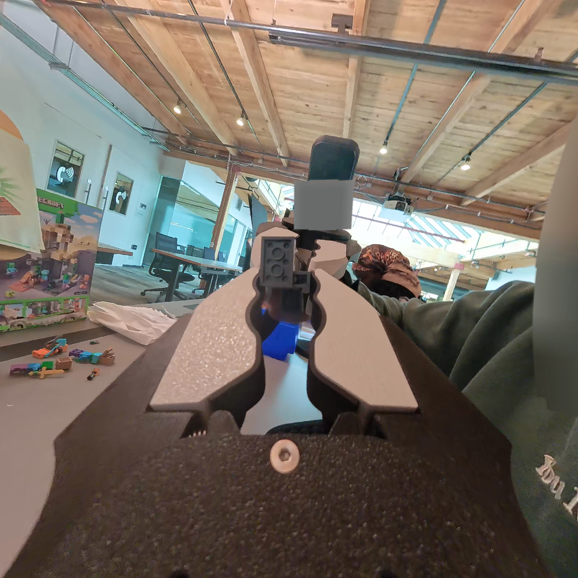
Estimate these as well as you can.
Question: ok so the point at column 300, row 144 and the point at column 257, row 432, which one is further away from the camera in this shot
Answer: The point at column 300, row 144.

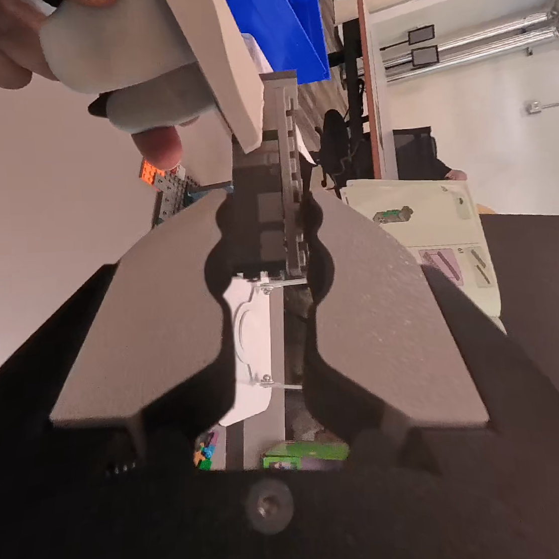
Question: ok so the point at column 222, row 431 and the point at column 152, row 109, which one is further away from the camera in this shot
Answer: The point at column 222, row 431.

